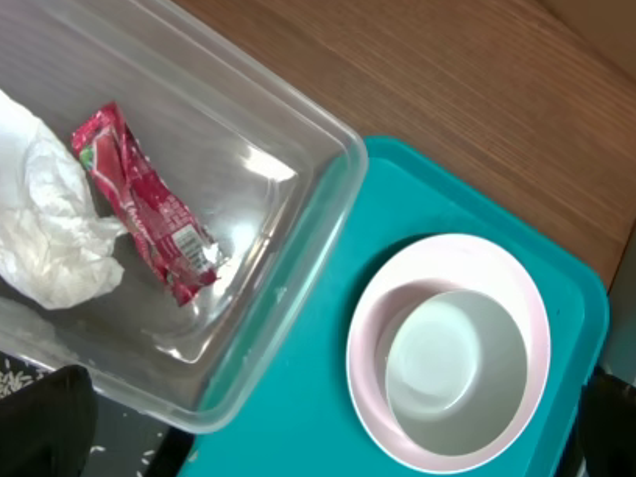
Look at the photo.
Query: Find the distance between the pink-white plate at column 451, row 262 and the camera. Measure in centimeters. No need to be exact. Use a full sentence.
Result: The pink-white plate at column 451, row 262 lies at roughly 42 cm from the camera.
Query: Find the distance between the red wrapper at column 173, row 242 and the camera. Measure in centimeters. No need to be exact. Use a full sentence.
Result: The red wrapper at column 173, row 242 lies at roughly 32 cm from the camera.
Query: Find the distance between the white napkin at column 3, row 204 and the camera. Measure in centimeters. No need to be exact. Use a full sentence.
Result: The white napkin at column 3, row 204 lies at roughly 28 cm from the camera.
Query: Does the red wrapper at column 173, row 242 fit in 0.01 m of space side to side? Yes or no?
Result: no
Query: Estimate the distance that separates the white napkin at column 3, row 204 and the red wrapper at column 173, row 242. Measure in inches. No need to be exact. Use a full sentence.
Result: The 3D distance between the white napkin at column 3, row 204 and the red wrapper at column 173, row 242 comes to 4 in.
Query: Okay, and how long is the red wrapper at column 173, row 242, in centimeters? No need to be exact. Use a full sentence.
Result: The real-world length of the red wrapper at column 173, row 242 comes to approximately 13 cm.
